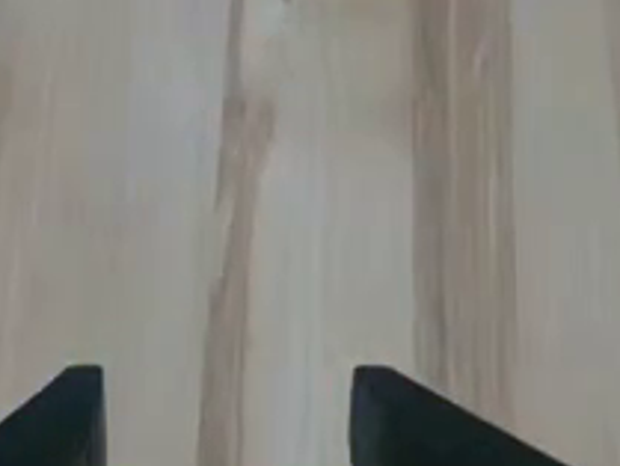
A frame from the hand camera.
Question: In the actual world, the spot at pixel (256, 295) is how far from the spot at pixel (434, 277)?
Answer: 4.0 centimeters.

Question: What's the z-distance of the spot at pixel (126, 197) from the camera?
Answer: 23.7 centimeters.

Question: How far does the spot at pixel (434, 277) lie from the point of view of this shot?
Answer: 22.4 centimeters.

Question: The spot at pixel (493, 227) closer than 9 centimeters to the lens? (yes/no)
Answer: No.

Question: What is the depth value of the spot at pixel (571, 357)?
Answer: 21.5 centimeters.

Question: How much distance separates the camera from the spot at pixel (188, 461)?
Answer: 21.0 centimeters.

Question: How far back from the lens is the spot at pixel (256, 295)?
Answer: 22.5 centimeters.

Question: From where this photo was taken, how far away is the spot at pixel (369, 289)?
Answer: 22.3 centimeters.

